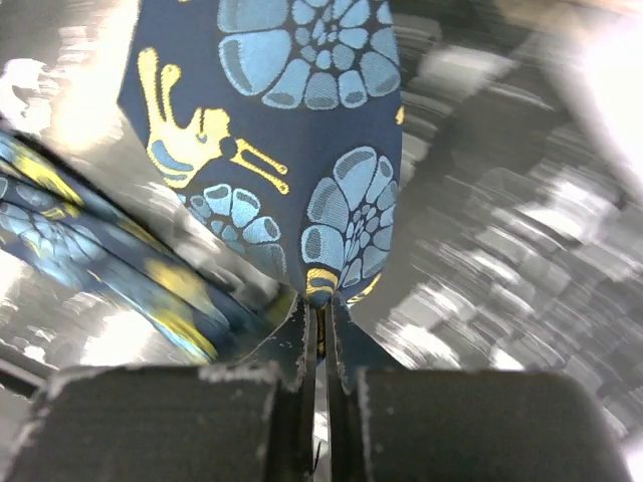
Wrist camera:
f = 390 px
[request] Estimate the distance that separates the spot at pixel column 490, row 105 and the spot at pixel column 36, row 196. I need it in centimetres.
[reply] 29.4 centimetres.
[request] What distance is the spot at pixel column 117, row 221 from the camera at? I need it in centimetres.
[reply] 26.0 centimetres.
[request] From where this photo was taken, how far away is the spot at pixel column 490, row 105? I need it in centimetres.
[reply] 24.2 centimetres.
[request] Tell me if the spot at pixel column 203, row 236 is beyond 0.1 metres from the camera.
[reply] Yes.
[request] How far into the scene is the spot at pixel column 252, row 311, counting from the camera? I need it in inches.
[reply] 11.7 inches.
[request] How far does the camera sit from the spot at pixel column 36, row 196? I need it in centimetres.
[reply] 25.0 centimetres.
